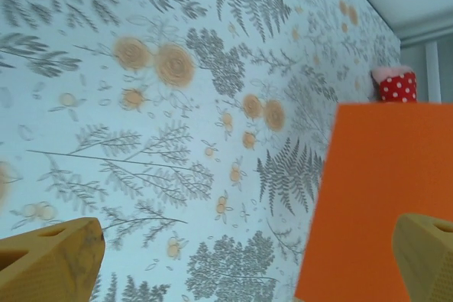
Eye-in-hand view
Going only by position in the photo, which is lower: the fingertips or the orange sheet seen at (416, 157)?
the fingertips
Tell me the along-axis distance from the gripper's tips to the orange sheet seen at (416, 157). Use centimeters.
15.5 centimeters
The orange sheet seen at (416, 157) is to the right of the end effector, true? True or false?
true
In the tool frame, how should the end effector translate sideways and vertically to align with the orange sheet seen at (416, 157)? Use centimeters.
right: 15.0 centimeters, down: 7.1 centimeters
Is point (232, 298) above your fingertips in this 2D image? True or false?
false
